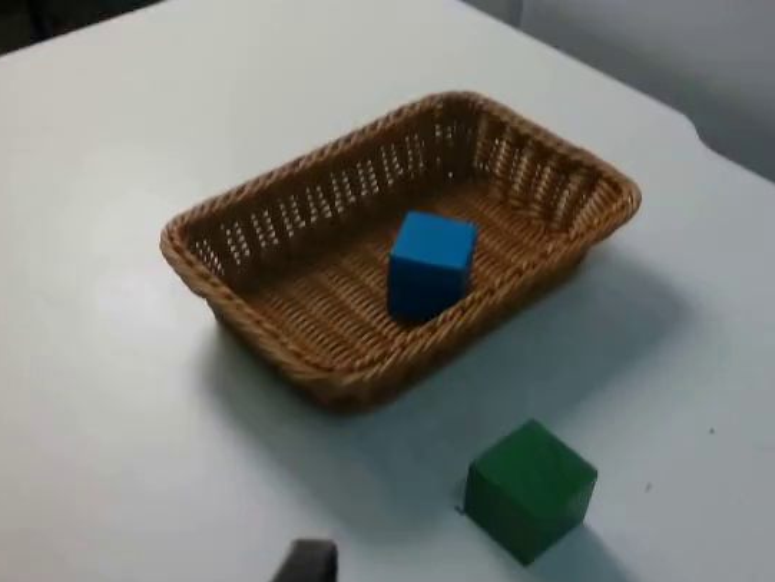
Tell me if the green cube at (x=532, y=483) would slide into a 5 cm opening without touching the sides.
No.

